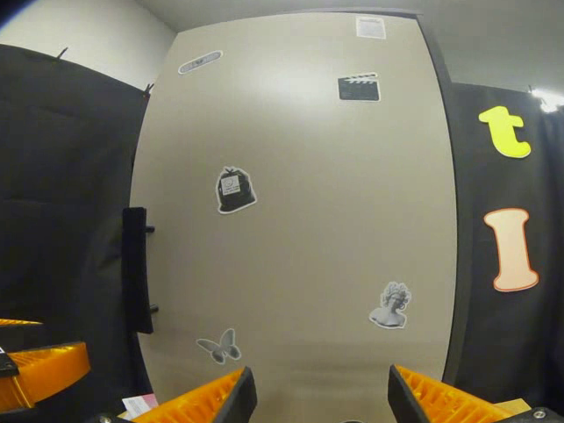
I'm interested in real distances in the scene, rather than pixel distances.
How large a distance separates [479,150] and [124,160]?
4.086 feet

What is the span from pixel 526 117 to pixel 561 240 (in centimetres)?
58.0

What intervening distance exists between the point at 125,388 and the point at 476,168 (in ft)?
4.66

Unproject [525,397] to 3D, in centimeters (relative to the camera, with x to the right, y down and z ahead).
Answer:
(79.7, 67.7, 45.0)

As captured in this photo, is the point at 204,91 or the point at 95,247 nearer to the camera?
the point at 204,91

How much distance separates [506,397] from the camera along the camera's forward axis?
0.48 meters

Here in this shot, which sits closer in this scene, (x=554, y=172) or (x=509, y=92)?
(x=554, y=172)

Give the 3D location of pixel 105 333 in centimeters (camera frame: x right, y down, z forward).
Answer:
(-56.7, 39.1, 66.6)

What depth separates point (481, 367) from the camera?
55.8 cm

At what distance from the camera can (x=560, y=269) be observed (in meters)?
0.54

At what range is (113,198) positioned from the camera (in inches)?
33.08

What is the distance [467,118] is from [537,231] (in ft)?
1.74

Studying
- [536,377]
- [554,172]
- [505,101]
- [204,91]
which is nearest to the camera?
[204,91]

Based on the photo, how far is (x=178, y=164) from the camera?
0.21 meters

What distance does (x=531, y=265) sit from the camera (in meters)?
0.60

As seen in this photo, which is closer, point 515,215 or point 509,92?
point 515,215

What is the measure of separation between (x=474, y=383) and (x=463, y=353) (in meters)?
0.14

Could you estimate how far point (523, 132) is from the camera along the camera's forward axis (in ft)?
2.40

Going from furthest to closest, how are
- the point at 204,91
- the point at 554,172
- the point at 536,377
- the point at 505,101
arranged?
the point at 505,101 → the point at 554,172 → the point at 536,377 → the point at 204,91

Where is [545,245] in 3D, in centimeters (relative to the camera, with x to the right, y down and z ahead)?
(83.2, 8.8, 59.6)

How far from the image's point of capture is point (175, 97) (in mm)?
222

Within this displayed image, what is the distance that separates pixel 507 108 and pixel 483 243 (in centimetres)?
67.4

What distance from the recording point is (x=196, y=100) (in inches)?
8.51
